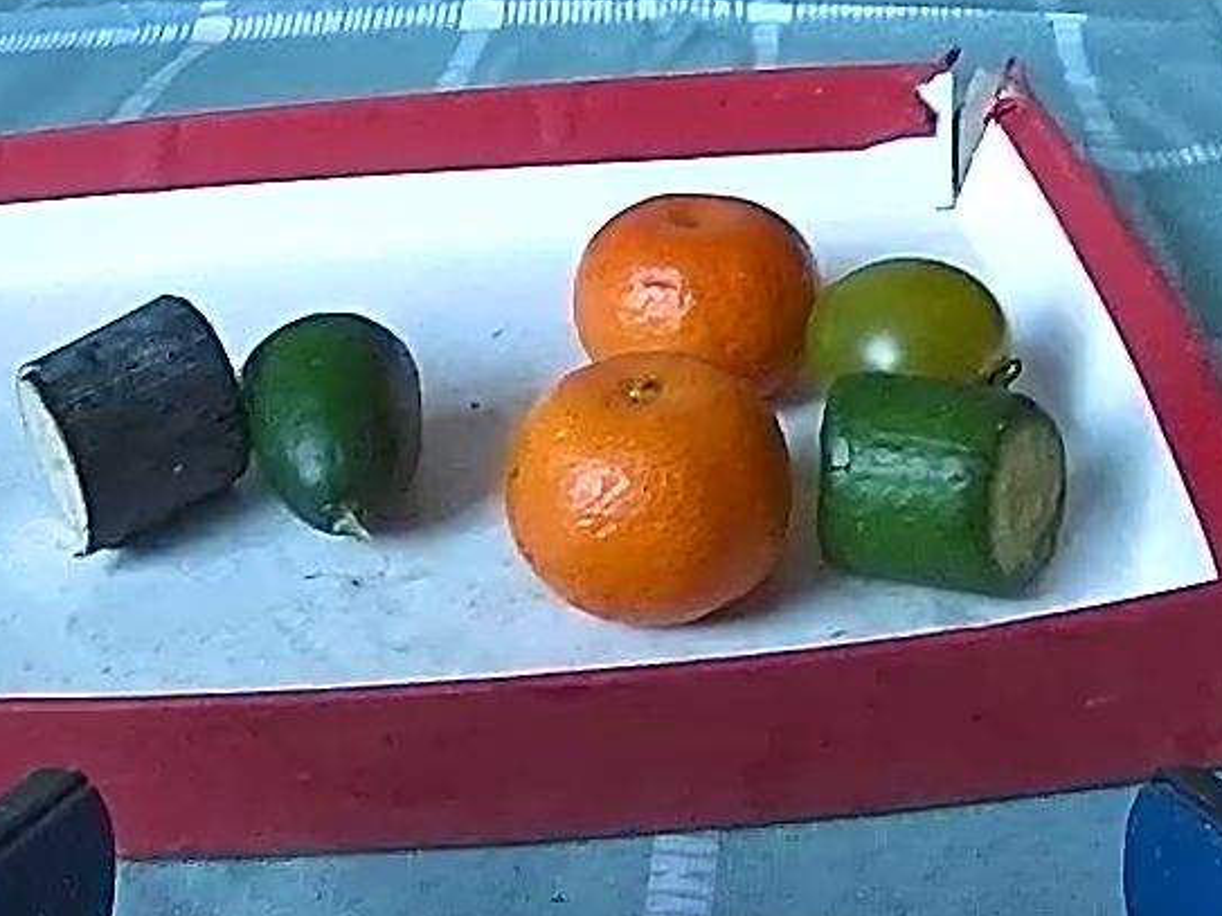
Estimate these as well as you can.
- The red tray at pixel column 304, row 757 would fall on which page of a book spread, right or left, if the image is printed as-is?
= left
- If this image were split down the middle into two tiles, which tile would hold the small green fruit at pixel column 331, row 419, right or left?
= left
